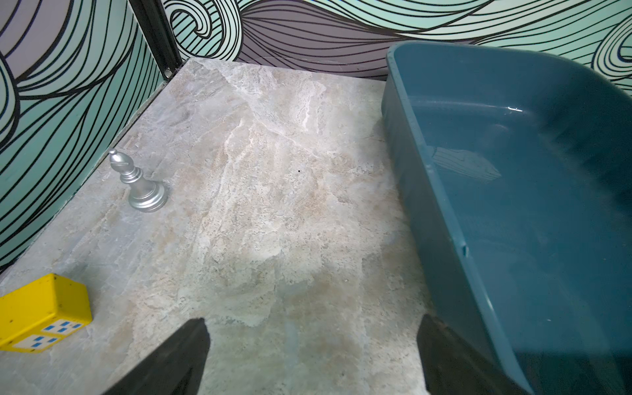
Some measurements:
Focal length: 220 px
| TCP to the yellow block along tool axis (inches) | 1 |
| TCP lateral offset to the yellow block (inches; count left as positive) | 6 |
